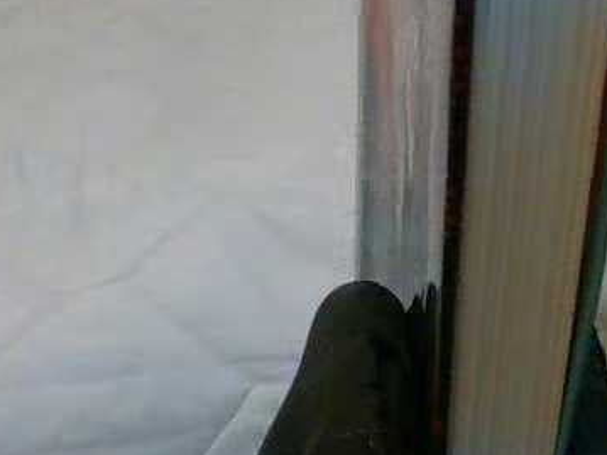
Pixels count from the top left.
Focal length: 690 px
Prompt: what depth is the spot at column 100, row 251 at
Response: Somewhere near 42.4 centimeters.

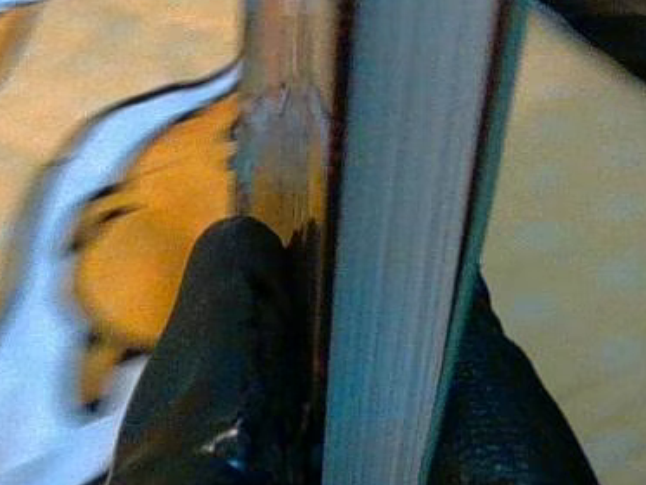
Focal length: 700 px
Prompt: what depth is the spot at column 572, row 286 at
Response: Somewhere near 23.7 centimeters.

